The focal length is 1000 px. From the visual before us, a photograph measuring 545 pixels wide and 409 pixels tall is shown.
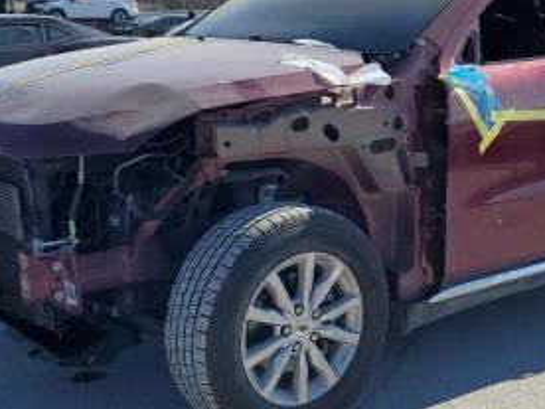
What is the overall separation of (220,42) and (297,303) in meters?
1.42

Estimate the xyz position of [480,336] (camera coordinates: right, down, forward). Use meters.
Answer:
(1.02, 0.65, 4.84)

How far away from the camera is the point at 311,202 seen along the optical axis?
3.99 meters

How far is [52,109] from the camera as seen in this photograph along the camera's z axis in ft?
11.3

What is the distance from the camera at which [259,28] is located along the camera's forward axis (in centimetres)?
470

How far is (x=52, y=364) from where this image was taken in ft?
15.0

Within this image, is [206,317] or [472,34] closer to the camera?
[206,317]

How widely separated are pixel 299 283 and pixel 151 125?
81 centimetres

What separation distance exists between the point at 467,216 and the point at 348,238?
2.09 ft

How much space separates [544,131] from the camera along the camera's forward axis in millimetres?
4241

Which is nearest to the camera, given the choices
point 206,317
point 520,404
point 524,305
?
point 206,317

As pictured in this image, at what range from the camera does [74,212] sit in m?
3.70

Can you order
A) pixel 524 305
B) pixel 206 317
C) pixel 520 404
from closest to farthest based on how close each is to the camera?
pixel 206 317, pixel 520 404, pixel 524 305

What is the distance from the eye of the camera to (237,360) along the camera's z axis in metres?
3.48

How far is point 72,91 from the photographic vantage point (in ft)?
11.9

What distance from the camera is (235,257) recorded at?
343 centimetres

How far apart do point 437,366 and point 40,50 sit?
10378 millimetres

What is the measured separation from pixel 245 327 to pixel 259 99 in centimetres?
80

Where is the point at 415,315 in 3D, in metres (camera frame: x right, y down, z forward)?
(0.58, 0.45, 4.04)

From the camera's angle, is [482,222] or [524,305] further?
[524,305]

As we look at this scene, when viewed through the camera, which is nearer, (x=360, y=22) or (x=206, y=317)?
(x=206, y=317)

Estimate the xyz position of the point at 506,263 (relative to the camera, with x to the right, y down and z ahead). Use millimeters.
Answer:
(1013, 256, 4275)

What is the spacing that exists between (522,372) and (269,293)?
141 centimetres
